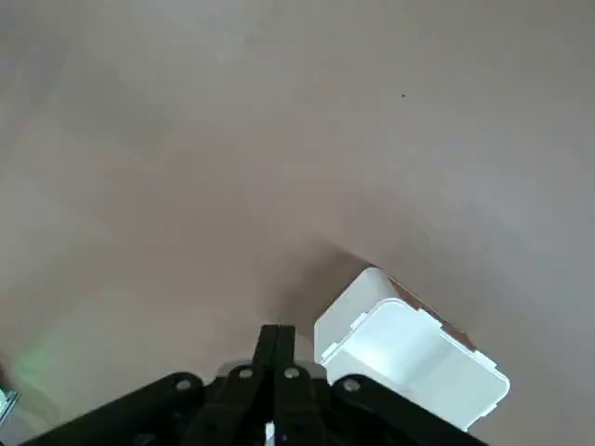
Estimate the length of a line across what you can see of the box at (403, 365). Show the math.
True size: about 23.2 cm
Endpoints: (330, 306), (473, 422)
Size in pixels = sqrt((473 - 330)^2 + (422 - 306)^2) = 184 px
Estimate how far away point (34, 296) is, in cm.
50.7
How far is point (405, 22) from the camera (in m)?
0.403
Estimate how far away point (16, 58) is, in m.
0.406
